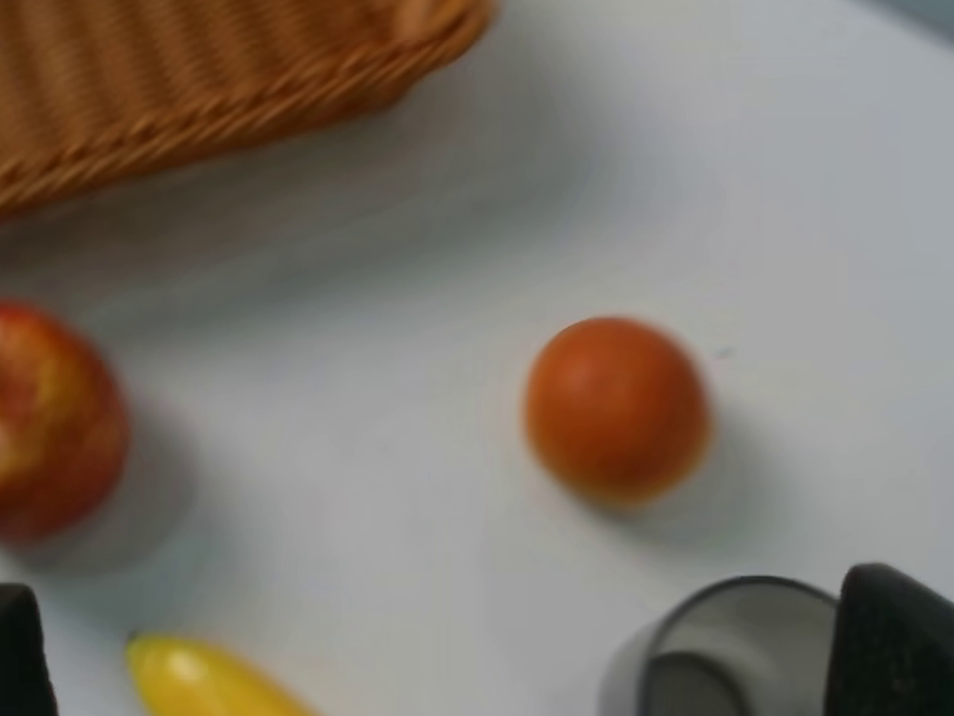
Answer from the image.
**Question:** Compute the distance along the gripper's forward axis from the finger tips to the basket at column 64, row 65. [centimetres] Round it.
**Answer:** 34 centimetres

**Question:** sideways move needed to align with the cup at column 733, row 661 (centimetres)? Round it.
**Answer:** right: 10 centimetres

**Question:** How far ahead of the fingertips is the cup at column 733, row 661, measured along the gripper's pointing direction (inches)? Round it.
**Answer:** 7 inches

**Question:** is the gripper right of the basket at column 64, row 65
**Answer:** yes

